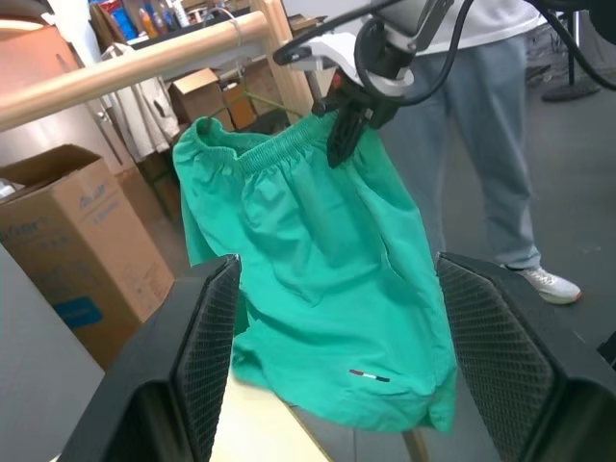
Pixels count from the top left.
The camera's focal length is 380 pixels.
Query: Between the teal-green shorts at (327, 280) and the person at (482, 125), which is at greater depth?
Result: The person
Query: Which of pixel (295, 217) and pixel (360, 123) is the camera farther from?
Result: Pixel (295, 217)
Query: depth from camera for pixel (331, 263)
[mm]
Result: Roughly 440 mm
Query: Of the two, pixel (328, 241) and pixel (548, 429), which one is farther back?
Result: Pixel (328, 241)
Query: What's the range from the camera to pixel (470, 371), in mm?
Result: Roughly 89 mm
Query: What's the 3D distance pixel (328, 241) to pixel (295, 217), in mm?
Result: Roughly 48 mm
